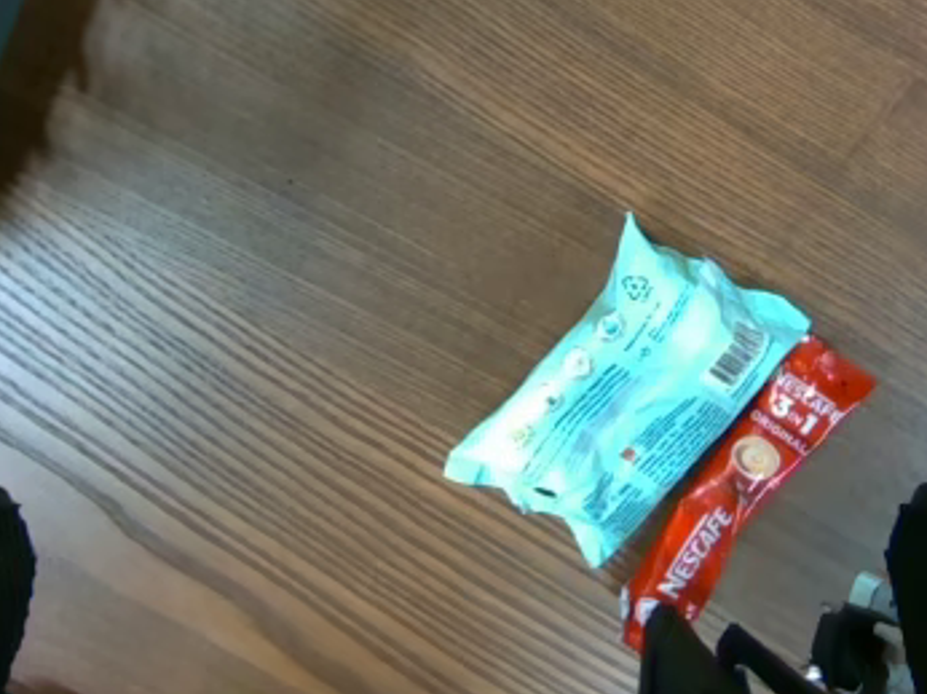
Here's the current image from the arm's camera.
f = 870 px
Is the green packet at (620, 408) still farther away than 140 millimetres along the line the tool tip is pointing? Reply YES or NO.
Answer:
YES.
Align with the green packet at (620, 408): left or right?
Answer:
Right.
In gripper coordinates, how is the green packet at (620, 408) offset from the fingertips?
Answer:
Right 59 millimetres, then down 134 millimetres, then forward 194 millimetres.
